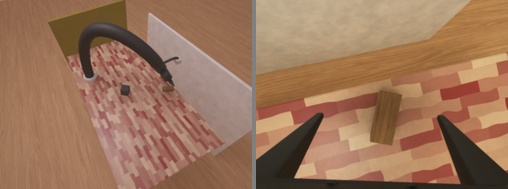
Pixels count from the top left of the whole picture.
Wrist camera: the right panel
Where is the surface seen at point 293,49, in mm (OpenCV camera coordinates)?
(-349, -176, 549)

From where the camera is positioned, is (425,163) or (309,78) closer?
(425,163)

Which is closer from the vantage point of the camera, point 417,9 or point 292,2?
point 292,2

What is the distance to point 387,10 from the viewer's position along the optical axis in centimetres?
43.0

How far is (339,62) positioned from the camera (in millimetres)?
785

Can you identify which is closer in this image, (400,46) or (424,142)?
(424,142)

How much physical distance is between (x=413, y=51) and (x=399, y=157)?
728 millimetres

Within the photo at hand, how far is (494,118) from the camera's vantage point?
215mm

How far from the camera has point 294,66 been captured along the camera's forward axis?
746 mm

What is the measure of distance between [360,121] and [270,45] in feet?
1.623

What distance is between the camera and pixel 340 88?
78.6cm

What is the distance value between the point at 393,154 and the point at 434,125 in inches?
2.90

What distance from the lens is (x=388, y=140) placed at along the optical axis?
17.5 cm

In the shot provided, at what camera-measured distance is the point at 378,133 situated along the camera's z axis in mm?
174

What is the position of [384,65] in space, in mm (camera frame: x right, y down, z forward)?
(17, -168, 809)

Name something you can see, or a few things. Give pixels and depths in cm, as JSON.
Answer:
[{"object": "block", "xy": [385, 118], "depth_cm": 17.5}]

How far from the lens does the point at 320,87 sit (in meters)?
0.777

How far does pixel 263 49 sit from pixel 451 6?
0.683m
